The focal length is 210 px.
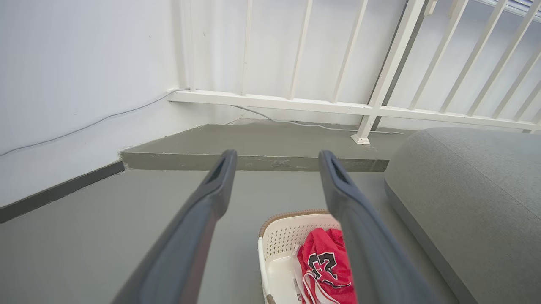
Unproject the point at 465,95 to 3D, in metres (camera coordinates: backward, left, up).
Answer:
(-0.959, -0.946, 0.243)

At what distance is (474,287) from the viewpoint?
413 mm

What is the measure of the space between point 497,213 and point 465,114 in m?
0.875

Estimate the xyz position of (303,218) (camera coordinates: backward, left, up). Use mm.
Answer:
(-517, -84, -183)

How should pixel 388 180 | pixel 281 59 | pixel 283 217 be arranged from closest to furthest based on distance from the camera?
pixel 283 217 → pixel 388 180 → pixel 281 59

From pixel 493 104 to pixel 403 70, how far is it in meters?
0.505

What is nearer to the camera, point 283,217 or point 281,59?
point 283,217

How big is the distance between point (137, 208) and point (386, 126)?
1.238 meters

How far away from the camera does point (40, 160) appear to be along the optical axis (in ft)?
1.733

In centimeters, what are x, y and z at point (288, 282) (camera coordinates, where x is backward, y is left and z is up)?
(-50.0, -4.5, -33.7)

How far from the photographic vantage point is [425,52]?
3.129 feet

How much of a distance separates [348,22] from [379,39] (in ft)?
0.606

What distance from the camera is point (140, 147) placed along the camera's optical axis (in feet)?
2.418

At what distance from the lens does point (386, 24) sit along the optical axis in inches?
36.64

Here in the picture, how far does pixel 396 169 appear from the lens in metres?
0.672

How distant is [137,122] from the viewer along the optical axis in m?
0.702

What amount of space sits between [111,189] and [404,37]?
3.822 feet

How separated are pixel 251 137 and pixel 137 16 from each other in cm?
55.9

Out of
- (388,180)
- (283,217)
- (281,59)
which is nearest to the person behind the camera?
(283,217)

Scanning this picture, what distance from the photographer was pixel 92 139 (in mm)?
613

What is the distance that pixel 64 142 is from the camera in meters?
0.556

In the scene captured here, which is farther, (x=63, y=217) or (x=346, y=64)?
(x=346, y=64)
